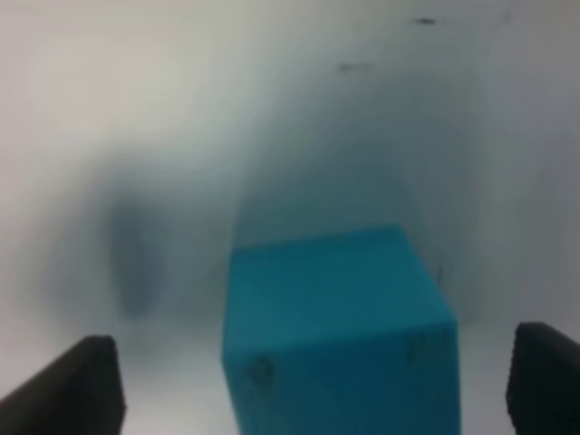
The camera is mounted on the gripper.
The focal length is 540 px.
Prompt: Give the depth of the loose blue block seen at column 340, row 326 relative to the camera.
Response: Roughly 9.2 cm.

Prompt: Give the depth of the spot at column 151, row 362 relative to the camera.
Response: Roughly 13.1 cm.

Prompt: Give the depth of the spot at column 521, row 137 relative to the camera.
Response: Roughly 11.8 cm.

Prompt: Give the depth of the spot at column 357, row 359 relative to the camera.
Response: Roughly 9.1 cm.

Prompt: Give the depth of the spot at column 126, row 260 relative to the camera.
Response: Roughly 12.2 cm.

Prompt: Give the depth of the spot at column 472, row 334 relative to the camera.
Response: Roughly 13.3 cm.

